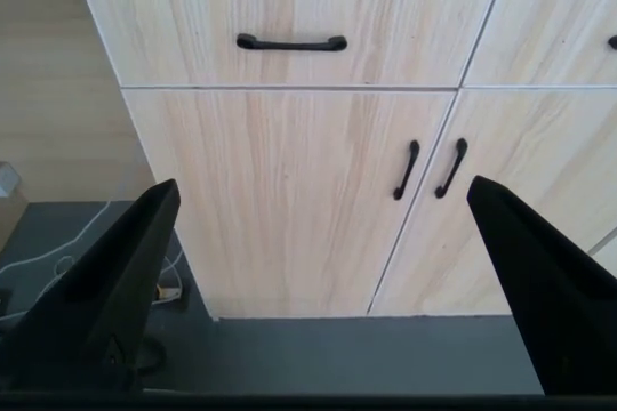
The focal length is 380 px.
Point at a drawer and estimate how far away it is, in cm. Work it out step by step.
Pixel: (169, 38)
Edge pixels: (105, 43), (472, 43)
Apparent size = 472 - 105 = 367 px
Actual size: about 45.8 cm
Depth = focal length * actual size / apparent size = 380 * 45.8 / 367 = 47.4 cm
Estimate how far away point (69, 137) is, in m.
1.220
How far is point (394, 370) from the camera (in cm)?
101.6
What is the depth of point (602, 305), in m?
0.075
